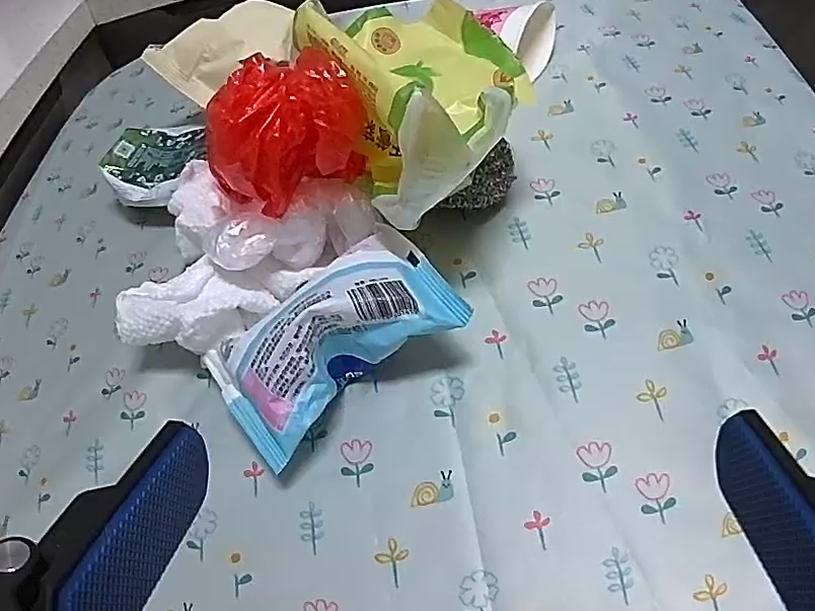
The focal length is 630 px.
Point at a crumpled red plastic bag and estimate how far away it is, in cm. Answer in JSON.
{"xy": [282, 127], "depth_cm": 27.9}
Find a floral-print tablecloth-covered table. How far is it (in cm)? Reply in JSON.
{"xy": [556, 593], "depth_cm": 22.2}
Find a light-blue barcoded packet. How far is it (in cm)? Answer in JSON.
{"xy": [332, 339], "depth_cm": 28.0}
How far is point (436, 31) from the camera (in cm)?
37.1
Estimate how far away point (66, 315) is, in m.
0.365
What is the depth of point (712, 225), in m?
0.338
